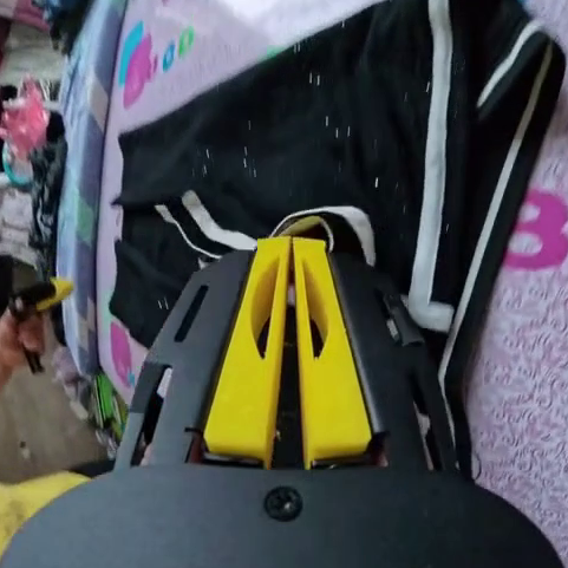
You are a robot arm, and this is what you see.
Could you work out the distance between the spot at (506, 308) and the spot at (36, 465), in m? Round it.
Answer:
About 3.58 m, straight-line.
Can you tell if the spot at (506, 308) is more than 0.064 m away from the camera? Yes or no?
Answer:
Yes.
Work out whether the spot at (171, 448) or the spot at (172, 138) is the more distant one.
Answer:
The spot at (172, 138), it's more distant.
